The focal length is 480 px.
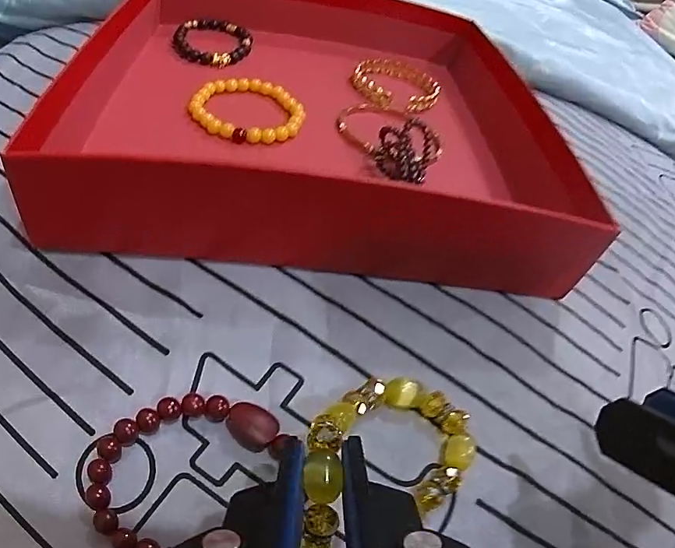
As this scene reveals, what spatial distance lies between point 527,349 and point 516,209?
6.2 centimetres

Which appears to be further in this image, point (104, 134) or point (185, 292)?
point (104, 134)

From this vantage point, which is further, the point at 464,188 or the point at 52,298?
the point at 464,188

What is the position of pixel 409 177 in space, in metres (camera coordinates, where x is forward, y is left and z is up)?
(0.224, -0.034, 0.046)

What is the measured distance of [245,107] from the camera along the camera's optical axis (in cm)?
25.3

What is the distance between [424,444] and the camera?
0.152m

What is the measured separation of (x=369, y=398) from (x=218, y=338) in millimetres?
55

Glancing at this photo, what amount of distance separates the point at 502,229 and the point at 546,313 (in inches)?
2.29

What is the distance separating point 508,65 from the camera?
27.4 centimetres

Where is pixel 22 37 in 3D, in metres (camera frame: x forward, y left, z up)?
(0.276, 0.235, 0.189)

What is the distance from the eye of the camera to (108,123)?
22.1cm

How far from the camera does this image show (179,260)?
177 millimetres

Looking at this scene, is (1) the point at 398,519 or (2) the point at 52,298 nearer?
(1) the point at 398,519

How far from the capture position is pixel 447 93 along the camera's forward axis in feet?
1.062

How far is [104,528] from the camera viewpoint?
0.360 feet

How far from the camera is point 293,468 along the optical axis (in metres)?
0.101

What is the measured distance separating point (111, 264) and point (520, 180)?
0.212m
